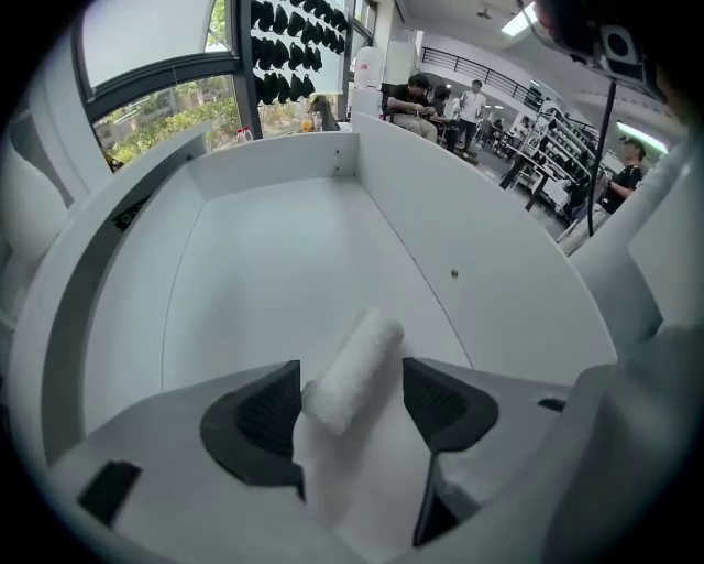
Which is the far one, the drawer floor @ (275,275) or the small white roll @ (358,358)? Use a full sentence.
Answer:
Between the drawer floor @ (275,275) and the small white roll @ (358,358), the more distant from the lens is the drawer floor.
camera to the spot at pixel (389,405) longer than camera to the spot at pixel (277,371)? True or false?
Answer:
True.
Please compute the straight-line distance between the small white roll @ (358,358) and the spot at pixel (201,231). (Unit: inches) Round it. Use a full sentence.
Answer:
The spot at pixel (201,231) lies at a distance from the small white roll @ (358,358) of about 10 inches.
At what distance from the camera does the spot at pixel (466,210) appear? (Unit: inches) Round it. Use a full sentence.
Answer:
The range from the camera to the spot at pixel (466,210) is 4 inches.
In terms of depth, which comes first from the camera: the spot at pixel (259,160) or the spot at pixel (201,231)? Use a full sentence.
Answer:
In this photo, of the spot at pixel (259,160) and the spot at pixel (201,231), the one closer to the camera is the spot at pixel (201,231).
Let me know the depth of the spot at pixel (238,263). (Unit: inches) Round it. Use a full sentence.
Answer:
The z-distance from the camera to the spot at pixel (238,263) is 6 inches.
